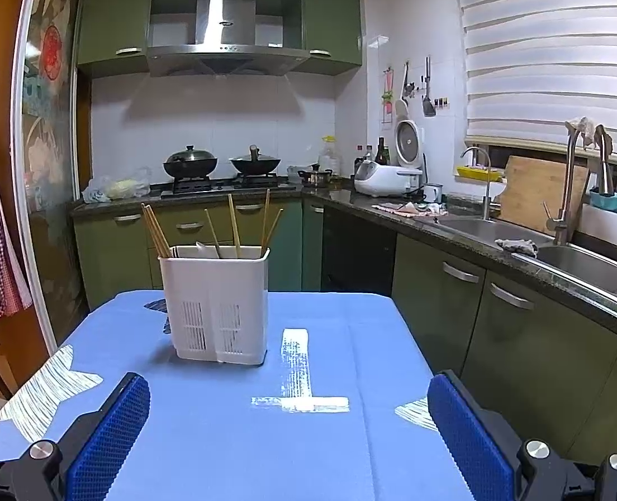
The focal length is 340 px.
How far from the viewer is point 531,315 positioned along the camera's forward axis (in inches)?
25.31

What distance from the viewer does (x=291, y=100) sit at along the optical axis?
2293mm

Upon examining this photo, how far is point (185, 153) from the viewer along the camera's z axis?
1.843 metres

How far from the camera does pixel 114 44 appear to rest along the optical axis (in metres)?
1.453

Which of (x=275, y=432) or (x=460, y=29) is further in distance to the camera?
(x=460, y=29)

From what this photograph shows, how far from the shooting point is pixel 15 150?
85.3 centimetres

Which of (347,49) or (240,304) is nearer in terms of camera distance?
(240,304)

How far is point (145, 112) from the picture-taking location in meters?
1.947

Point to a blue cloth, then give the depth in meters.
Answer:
(287, 451), 0.312 meters

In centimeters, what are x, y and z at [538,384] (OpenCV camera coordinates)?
(52.9, 28.5, 60.9)

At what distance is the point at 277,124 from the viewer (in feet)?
7.554

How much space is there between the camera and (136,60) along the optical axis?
1.587m

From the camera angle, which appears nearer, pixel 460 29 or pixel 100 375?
pixel 100 375

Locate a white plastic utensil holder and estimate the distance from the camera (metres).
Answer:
[216, 302], 0.433 metres

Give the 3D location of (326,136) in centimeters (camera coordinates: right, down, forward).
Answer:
(14.1, -84.2, 244.8)

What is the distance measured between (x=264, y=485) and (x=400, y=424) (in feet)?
0.567

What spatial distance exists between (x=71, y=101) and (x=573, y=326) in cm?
231.0

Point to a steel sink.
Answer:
(583, 261)

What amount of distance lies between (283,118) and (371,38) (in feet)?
2.755

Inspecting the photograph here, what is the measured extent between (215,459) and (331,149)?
2.367 metres
